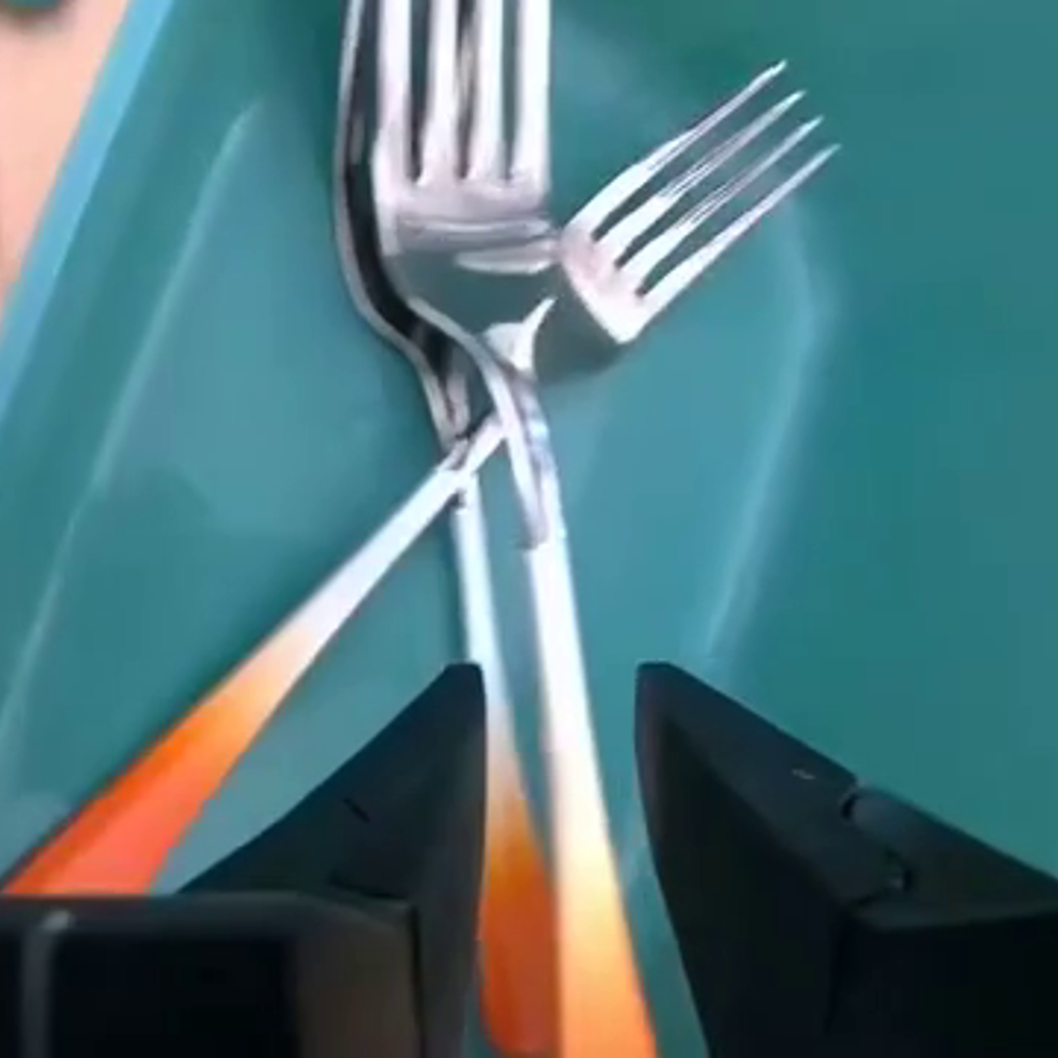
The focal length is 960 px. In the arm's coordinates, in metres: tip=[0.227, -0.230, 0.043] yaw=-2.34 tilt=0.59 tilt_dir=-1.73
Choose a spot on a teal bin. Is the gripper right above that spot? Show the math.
Teal bin: at (944, 454)
Spot straight below the gripper: (409, 644)
Error right in the picture ≈ 0.081 m
Error up in the picture ≈ 0.031 m
Picture right, in the arm's axes = (cos(yaw), sin(yaw)) = (cos(-2.34), sin(-2.34)) = (-0.696, -0.718)
Picture up, in the arm's axes = (-sin(yaw), cos(yaw)) = (0.718, -0.696)
Move = error right * picture right + error up * picture up = 0.081 * (-0.696, -0.718) + 0.031 * (0.718, -0.696) = (-0.034, -0.080) m
Target = tip + move = (0.227, -0.230) + (-0.034, -0.080) = (0.193, -0.310) m
Length of the move = sqrt((-0.034)^2 + (-0.080)^2) = 0.087 m
Lined up (within 0.02 m)? 0.087 >= 0.02, so no
